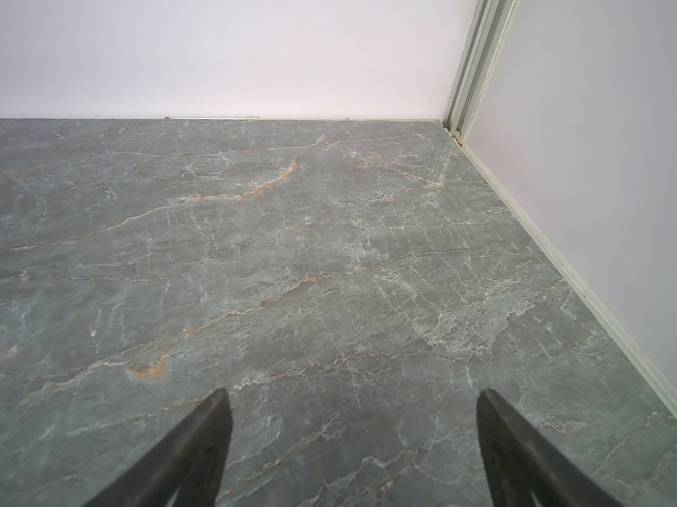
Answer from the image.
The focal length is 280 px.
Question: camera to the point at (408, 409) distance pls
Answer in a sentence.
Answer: The distance between the lens and the point at (408, 409) is 0.161 meters.

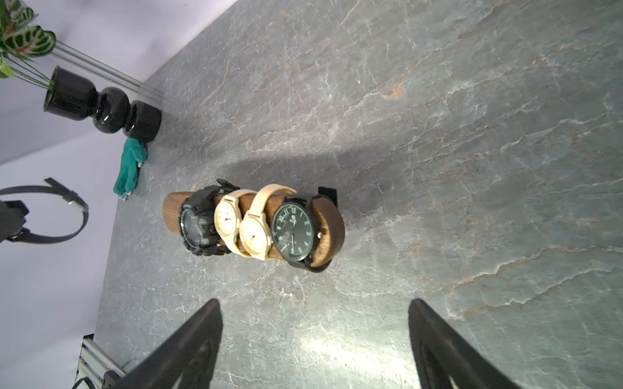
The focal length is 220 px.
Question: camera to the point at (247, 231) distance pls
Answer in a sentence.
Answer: The distance between the lens and the point at (247, 231) is 0.185 meters.

